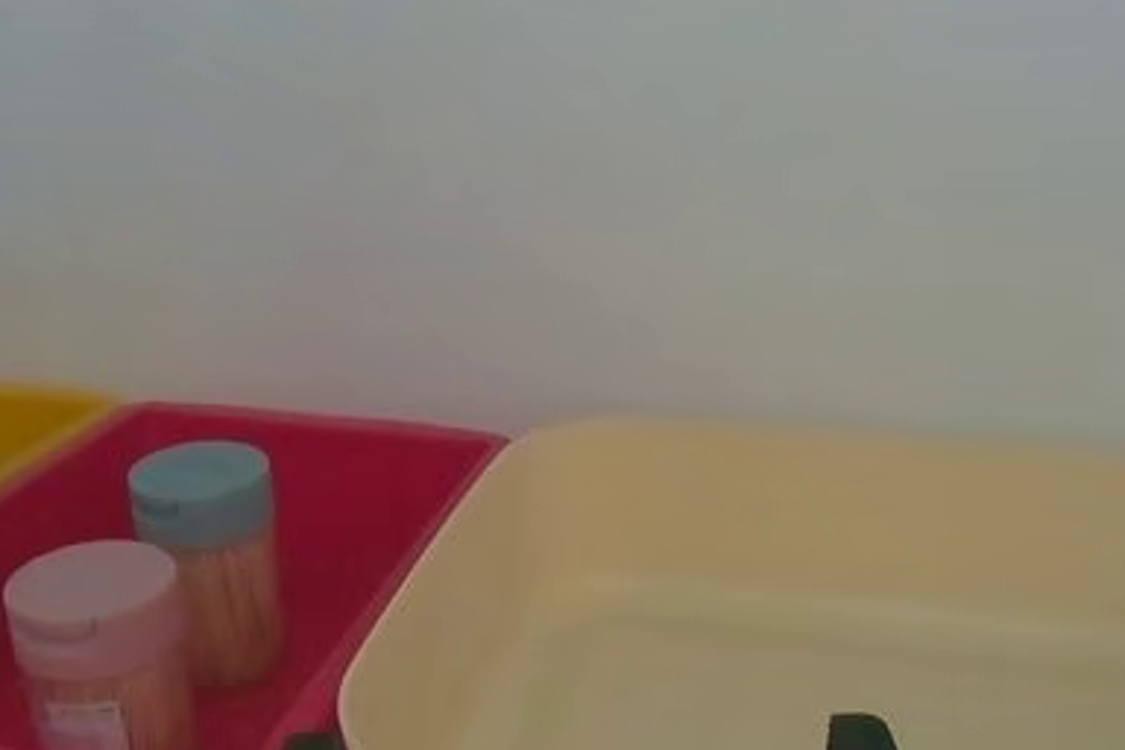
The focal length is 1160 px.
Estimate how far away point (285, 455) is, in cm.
49.3
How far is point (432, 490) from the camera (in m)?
0.48
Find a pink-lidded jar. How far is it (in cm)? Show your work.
Location: (98, 607)
Opposite edges: (22, 670), (185, 655)
Apparent span = sqrt((185 - 22)^2 + (670 - 655)^2) = 164 px
Actual span: about 4.5 cm
Depth = focal length * actual span / apparent span = 1160 * 4.5 / 164 = 31.8 cm
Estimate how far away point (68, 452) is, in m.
0.46
